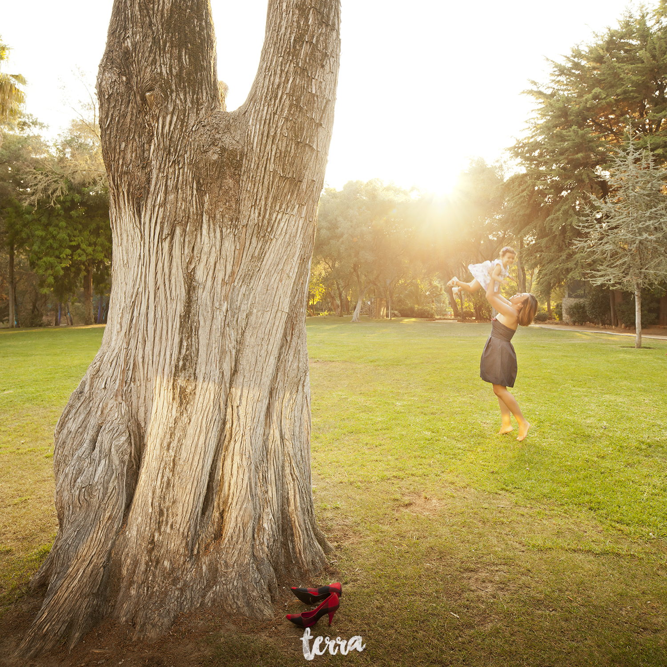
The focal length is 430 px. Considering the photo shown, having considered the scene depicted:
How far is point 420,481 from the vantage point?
15.2 ft

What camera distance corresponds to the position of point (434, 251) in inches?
1420

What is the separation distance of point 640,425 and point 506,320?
265 cm

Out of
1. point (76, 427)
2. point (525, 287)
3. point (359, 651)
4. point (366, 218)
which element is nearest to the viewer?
point (359, 651)

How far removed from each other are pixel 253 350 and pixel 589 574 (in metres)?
2.83

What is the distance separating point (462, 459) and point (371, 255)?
29.4 m

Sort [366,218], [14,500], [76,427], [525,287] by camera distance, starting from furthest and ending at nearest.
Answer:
[525,287]
[366,218]
[14,500]
[76,427]

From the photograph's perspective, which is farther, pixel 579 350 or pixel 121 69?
pixel 579 350

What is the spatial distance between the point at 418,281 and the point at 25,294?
40.2 m

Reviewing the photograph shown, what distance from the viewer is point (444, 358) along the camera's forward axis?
13680 mm

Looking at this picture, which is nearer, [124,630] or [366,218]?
[124,630]

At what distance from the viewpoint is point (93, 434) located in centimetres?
279

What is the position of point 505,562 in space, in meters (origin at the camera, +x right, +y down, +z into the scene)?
(1.28, 1.70, 3.17)

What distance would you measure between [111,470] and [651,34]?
30.8 meters

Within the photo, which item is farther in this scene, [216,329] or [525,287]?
[525,287]

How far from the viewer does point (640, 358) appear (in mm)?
12812

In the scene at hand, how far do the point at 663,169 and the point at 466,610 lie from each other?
21104 mm

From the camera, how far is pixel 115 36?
271cm

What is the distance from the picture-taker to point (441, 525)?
12.2 ft

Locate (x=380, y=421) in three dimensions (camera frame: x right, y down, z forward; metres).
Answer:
(0.76, 1.42, 6.89)

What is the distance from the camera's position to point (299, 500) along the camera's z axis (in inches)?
118

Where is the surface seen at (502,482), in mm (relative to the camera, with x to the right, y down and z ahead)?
(1817, 1602, 4594)

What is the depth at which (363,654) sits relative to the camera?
91.9 inches
